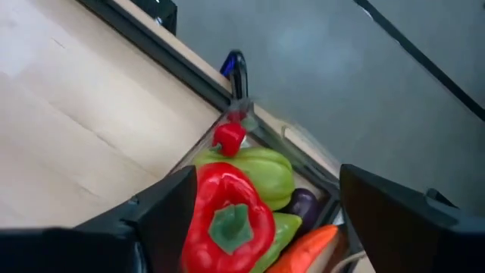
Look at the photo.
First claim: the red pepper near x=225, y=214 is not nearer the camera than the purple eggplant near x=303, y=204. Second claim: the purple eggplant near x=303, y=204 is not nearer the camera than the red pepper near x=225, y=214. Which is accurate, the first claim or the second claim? The second claim
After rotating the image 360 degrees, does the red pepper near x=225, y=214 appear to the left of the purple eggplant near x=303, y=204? Yes
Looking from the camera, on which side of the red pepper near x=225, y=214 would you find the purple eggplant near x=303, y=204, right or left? Right
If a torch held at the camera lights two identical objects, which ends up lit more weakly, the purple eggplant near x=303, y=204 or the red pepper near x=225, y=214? The purple eggplant
